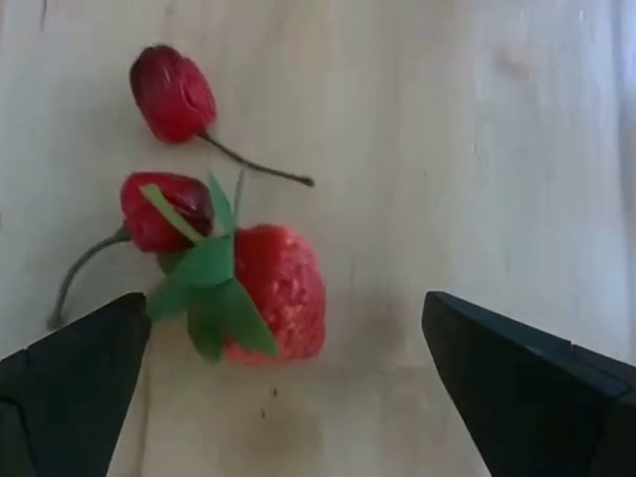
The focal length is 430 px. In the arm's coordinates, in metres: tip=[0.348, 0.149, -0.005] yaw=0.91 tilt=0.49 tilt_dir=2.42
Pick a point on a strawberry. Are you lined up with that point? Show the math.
Strawberry: pixel (278, 308)
Going straight down, the gripper lands at: (297, 309)
Offset right in the picture ≈ -0.006 m
Offset up in the picture ≈ 0.001 m
Picture right, in the arm's axes = (cos(yaw), sin(yaw)) = (cos(0.91), sin(0.91)) = (0.614, 0.790)
Picture up, in the arm's axes = (-sin(yaw), cos(yaw)) = (-0.790, 0.614)
Move = offset right × picture right + offset up × picture up = -0.006 × (0.614, 0.790) + 0.001 × (-0.790, 0.614) = (-0.004, -0.004) m
Target = tip + move = (0.348, 0.149) + (-0.004, -0.004) = (0.344, 0.145) m
Distance to move = √((-0.004)² + (-0.004)²) = 0.006 m
Lined up (within 0.02 m)? 0.006 < 0.02, so yes
